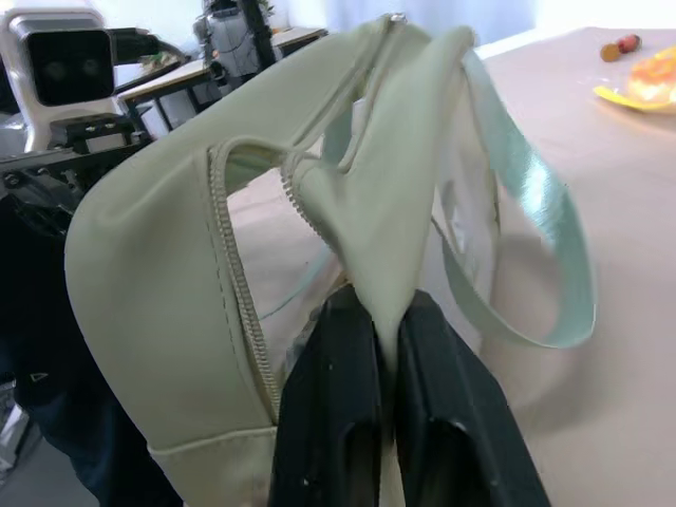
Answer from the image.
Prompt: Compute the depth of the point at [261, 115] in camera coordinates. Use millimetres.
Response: 114

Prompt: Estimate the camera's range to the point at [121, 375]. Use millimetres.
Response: 91

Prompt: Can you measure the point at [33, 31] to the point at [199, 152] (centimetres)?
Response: 17.4

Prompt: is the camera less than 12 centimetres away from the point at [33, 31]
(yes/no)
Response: No

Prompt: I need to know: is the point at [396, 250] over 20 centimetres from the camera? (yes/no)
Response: No

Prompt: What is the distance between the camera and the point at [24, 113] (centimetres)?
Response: 20.5

